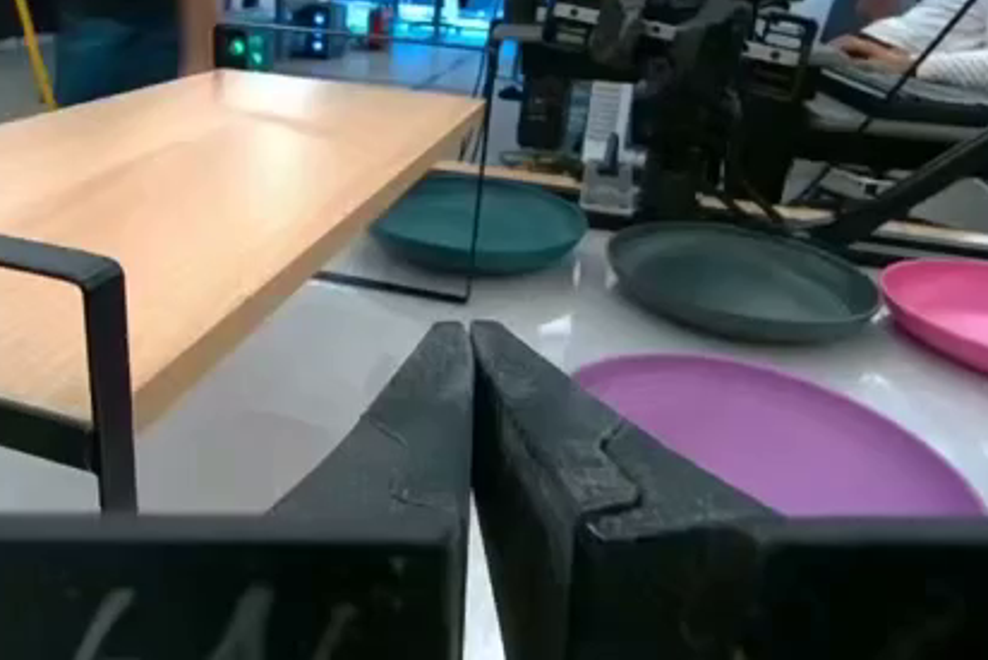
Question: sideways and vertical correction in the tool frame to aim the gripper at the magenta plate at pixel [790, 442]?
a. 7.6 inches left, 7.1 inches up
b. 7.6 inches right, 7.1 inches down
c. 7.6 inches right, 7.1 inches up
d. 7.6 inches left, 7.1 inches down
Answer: b. 7.6 inches right, 7.1 inches down

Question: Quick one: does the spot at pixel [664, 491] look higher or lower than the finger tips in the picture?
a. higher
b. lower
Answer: b. lower

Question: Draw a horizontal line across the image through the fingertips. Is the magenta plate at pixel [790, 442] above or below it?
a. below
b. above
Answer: a. below

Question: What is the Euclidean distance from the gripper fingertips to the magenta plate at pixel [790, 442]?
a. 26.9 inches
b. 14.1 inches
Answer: b. 14.1 inches

